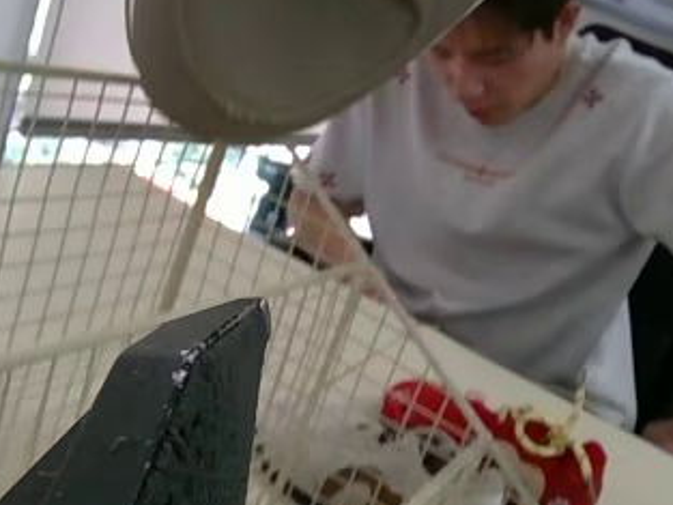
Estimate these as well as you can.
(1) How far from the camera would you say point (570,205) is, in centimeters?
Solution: About 96.5 cm.
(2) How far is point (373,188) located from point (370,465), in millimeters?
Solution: About 637 mm.
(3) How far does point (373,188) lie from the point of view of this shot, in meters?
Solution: About 1.085 m.
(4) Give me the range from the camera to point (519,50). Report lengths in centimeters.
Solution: About 91.0 cm.
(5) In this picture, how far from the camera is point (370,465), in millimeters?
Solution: About 482 mm.
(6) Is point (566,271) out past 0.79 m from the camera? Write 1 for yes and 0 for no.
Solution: 1
